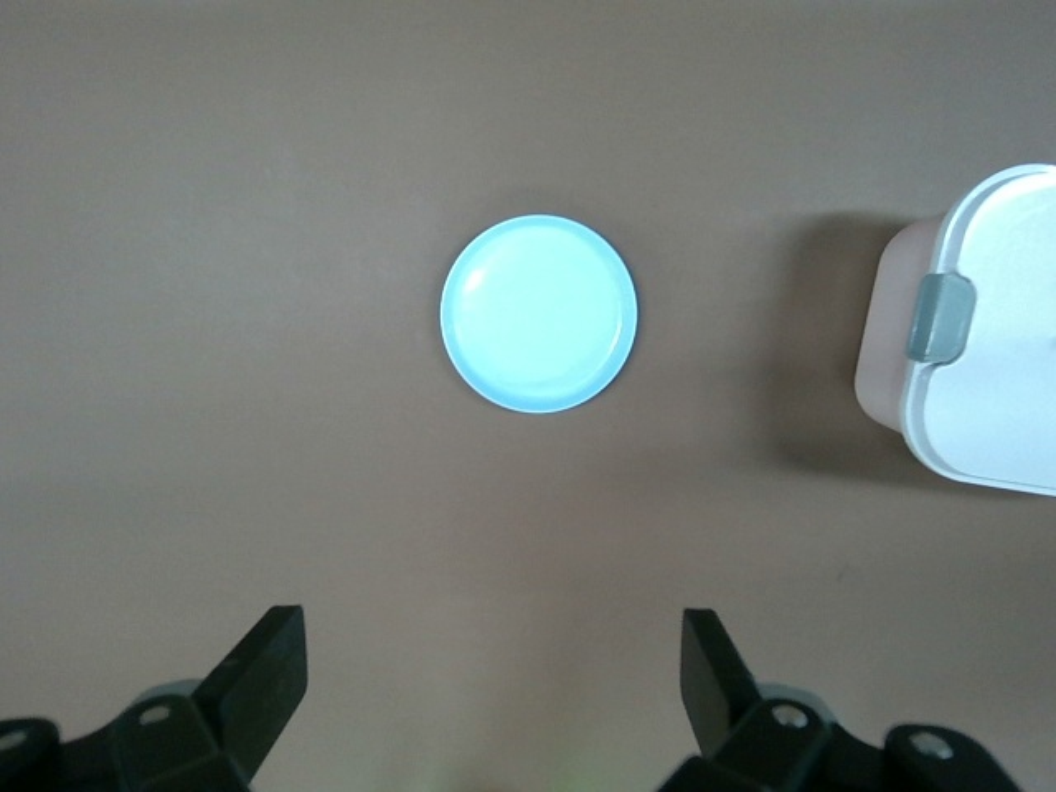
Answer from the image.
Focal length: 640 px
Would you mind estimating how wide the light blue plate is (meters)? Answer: 0.186
